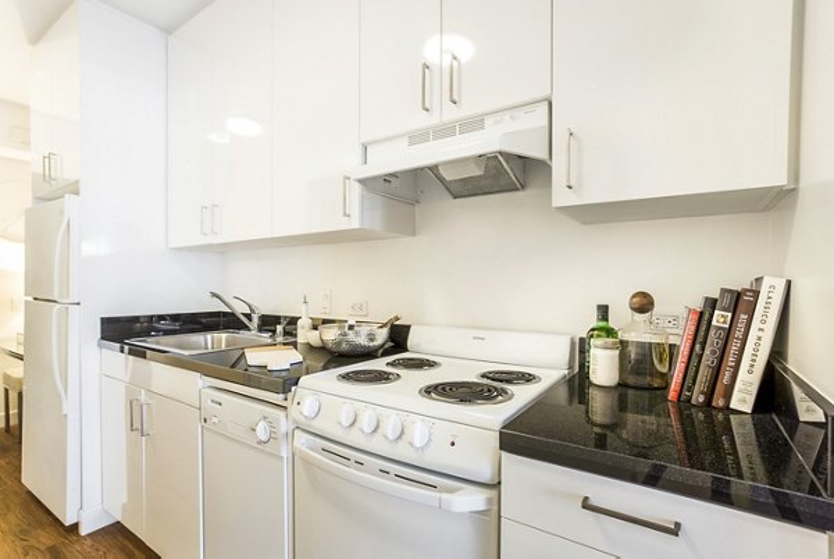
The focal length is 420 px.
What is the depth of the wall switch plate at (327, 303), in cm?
206.8
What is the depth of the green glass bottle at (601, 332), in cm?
119.1
